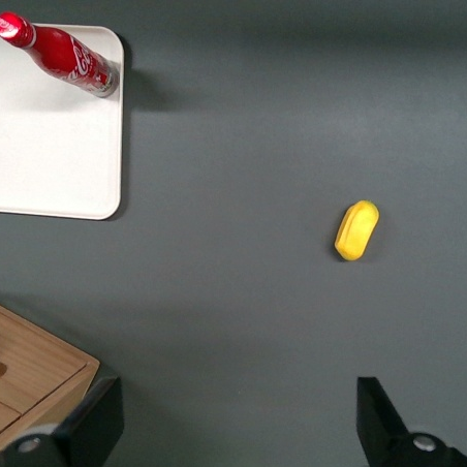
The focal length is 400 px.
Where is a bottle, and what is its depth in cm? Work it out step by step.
Pixel: (61, 56)
Opposite edges: (44, 70), (69, 34)
Span in pixels = √((69 − 44)² + (70 − 34)²) = 44 px
Real span ≈ 4.9 cm
Distance = focal length × real span ÷ span in pixels = 400 × 4.9 ÷ 44 = 44.5 cm
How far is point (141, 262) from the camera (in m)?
0.597
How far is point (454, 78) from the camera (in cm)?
53.3
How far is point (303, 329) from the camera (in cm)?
59.7
